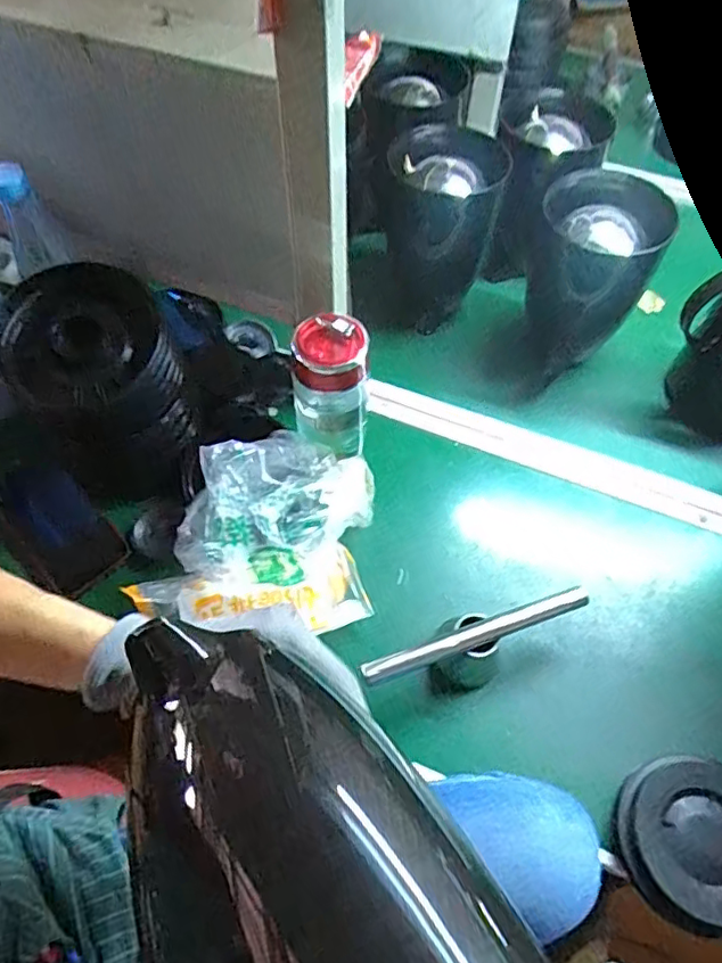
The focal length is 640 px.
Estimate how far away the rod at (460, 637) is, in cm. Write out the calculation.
Edge pixels: (364, 679), (588, 593)
Actual size ≈ 19.8 cm
Size in pixels = √((588 − 364)² + (679 − 593)²) = 240 px
Depth = focal length × actual size ÷ size in pixels = 640 × 19.8 ÷ 240 = 52.8 cm
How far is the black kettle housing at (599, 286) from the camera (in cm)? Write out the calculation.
Edge pixels: (645, 179), (530, 393)
Actual size ≈ 27.0 cm
Size in pixels = √((645 − 530)² + (393 − 179)²) = 243 px
Depth = focal length × actual size ÷ size in pixels = 640 × 27.0 ÷ 243 = 71.1 cm
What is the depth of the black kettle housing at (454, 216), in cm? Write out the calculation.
Edge pixels: (476, 130), (419, 333)
Actual size ≈ 25.5 cm
Size in pixels = √((476 − 419)² + (333 − 130)²) = 211 px
Depth = focal length × actual size ÷ size in pixels = 640 × 25.5 ÷ 211 = 77.3 cm
